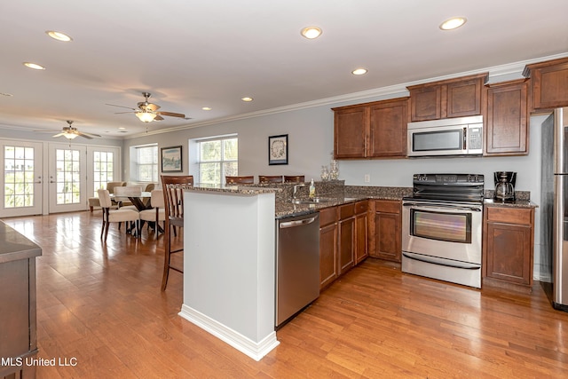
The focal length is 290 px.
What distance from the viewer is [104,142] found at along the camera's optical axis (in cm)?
893

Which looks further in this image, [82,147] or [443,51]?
[82,147]

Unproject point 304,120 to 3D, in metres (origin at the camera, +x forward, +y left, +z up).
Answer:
(4.91, -0.36, 1.19)

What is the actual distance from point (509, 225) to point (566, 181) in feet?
1.93

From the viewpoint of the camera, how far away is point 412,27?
7.77ft

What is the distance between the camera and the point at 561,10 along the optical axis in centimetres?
211

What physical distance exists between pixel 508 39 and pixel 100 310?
4.26m

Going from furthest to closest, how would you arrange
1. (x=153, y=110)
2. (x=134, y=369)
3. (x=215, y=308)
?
(x=153, y=110), (x=215, y=308), (x=134, y=369)

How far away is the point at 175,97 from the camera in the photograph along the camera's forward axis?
450 centimetres

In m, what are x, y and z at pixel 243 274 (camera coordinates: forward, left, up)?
(1.91, 0.27, -0.57)

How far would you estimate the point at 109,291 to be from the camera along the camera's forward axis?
9.01 ft

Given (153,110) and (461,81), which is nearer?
(461,81)

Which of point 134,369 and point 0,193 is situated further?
point 0,193

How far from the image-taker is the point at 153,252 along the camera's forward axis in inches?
163

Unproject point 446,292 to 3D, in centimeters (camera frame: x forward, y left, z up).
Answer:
(284, -162, -102)

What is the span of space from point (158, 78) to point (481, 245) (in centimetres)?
417

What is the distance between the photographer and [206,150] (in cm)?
699

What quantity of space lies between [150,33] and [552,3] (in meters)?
3.09

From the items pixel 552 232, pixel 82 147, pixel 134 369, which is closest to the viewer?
pixel 134 369

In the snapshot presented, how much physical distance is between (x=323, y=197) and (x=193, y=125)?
14.2 ft

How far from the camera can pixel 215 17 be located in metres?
2.22

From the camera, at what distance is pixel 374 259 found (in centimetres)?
381

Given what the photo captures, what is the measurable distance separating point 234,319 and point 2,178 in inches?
335
